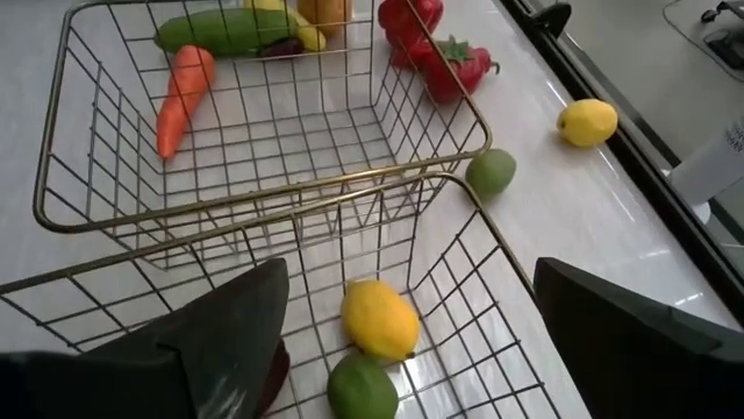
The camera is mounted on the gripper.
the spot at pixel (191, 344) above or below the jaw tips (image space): below
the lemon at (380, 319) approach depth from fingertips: 11.8 cm
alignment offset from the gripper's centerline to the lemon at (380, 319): left 0.8 cm; down 10.2 cm
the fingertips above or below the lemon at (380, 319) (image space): above
